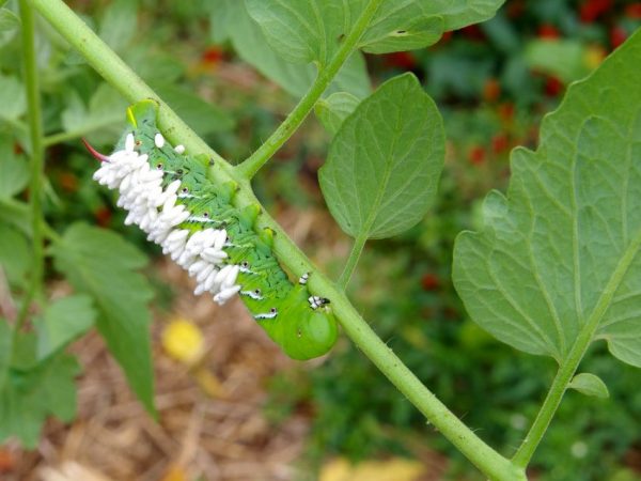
- Does the green leaf seen at [112, 297] or the cluster of white cocoons sit farther from the camera?
- The green leaf.
- quick check: the spot at [126, 357] or the spot at [381, 254] closer to cam?
- The spot at [126, 357].
- Find the distance between the spot at [618, 299] and the camera. Roughly is fine.
- 250 millimeters.
- How much is the distance from the yellow leaf on ground seen at [184, 341] to the cluster of white cocoons seen at [168, 219]? Roughly is fine.
- 417 millimeters.
